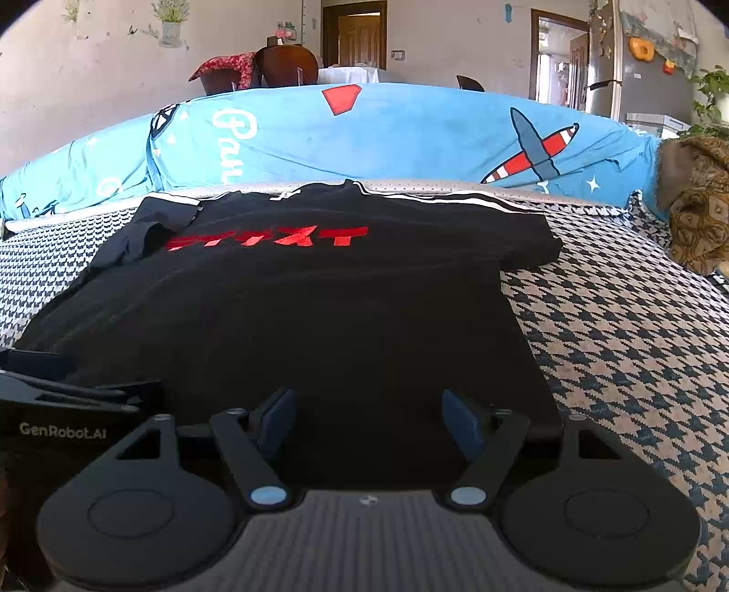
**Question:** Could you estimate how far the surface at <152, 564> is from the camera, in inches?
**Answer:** 1.3 inches.

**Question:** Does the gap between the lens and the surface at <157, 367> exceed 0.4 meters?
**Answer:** No.

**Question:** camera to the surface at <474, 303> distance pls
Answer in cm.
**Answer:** 21.4 centimeters.

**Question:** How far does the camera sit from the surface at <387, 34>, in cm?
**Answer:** 305.6 centimeters.

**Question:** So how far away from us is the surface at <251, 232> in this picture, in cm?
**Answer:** 33.2 centimeters.

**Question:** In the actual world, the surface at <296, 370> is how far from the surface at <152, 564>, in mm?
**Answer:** 144 millimeters.

